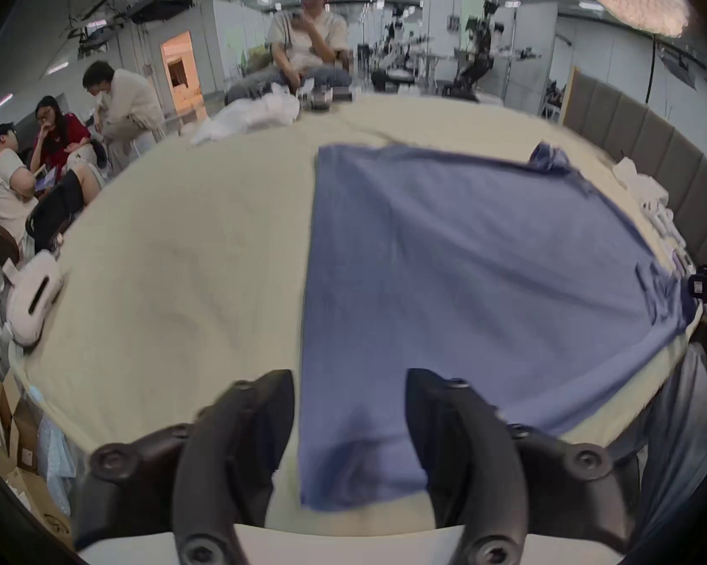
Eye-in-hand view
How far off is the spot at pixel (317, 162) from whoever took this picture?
It's 35.9 cm away.
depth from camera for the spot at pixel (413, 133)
That's 44.7 cm.
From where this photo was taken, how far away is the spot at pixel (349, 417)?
Maybe 14.7 cm.
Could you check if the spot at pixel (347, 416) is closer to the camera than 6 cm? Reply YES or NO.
NO
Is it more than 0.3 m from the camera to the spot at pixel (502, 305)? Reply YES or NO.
NO
